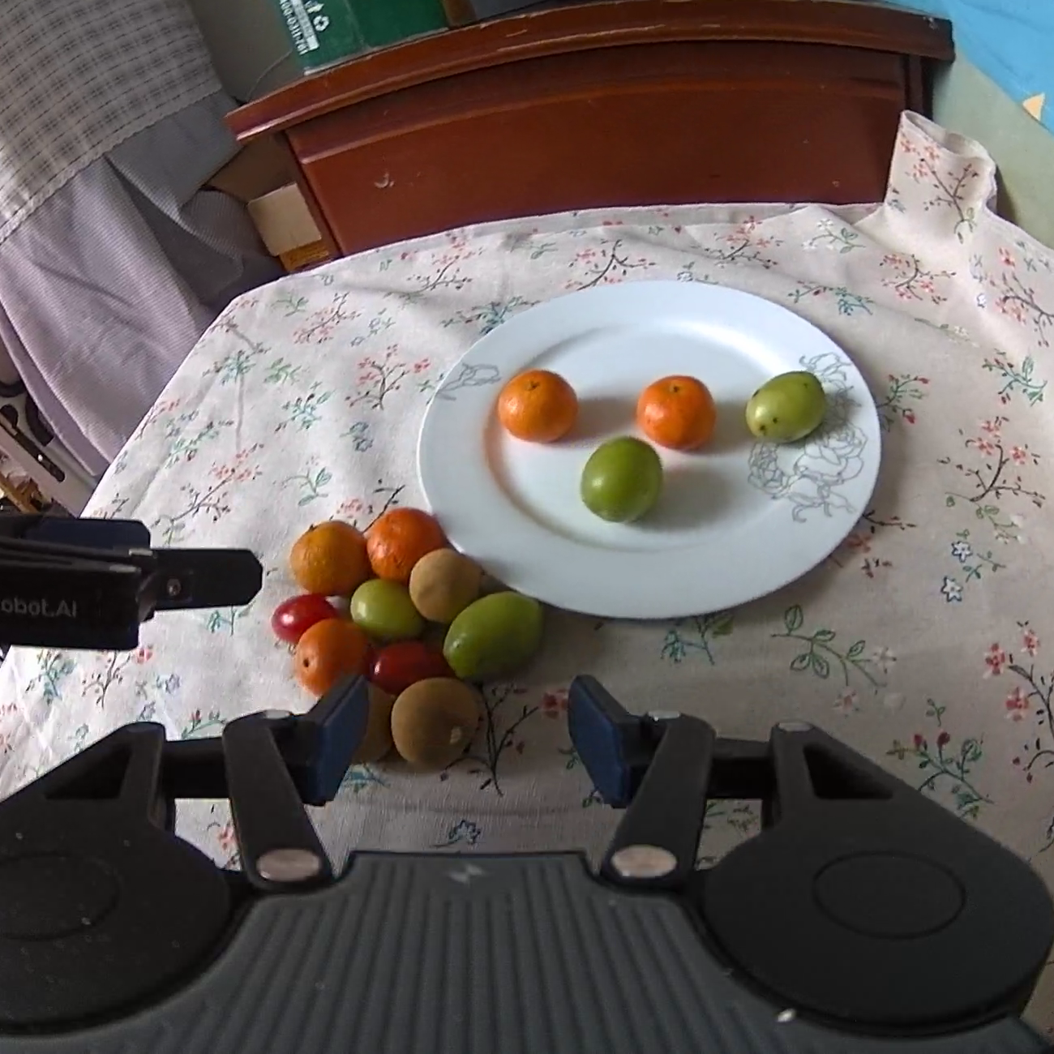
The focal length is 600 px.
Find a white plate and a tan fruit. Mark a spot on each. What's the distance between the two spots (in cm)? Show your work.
White plate: at (746, 517), depth ≈ 20.9 cm
Tan fruit: at (443, 580), depth ≈ 21.0 cm
Difference across the image ≈ 11.5 cm
Depth difference = 21.0 − 20.9 = 0.1 cm
Total distance = √(difference across the image² + depth difference²) = √(11.5² + 0.1²) = 11.5 cm
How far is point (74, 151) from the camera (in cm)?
41.7
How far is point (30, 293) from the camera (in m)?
0.510
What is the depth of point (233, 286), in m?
0.590
